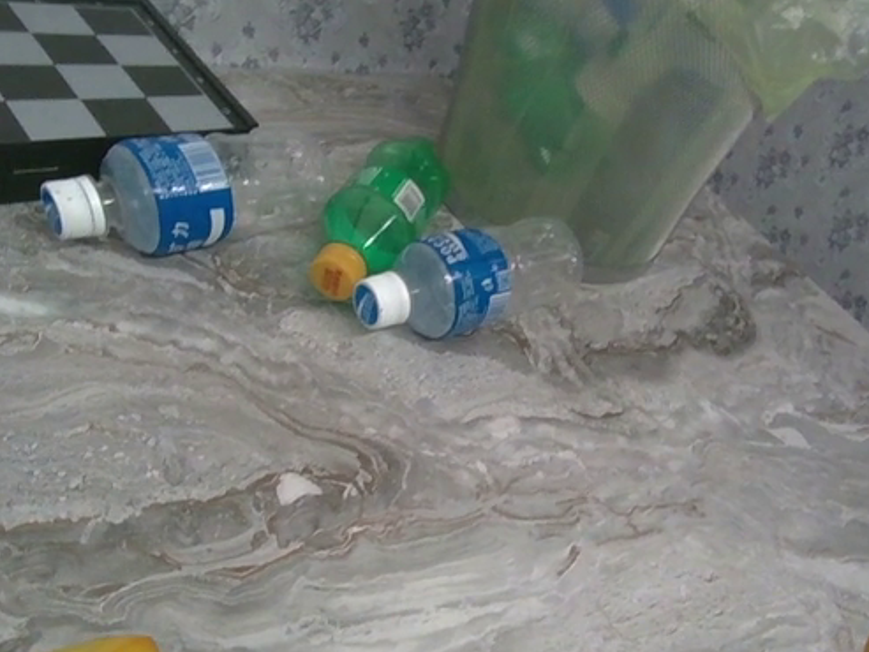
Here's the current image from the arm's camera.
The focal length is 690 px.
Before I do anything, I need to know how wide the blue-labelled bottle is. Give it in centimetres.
approximately 6.0 centimeters
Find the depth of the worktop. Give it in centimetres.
approximately 36.3 centimeters
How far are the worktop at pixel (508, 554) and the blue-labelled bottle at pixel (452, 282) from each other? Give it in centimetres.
approximately 16.0 centimeters
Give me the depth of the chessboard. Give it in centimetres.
approximately 43.6 centimeters
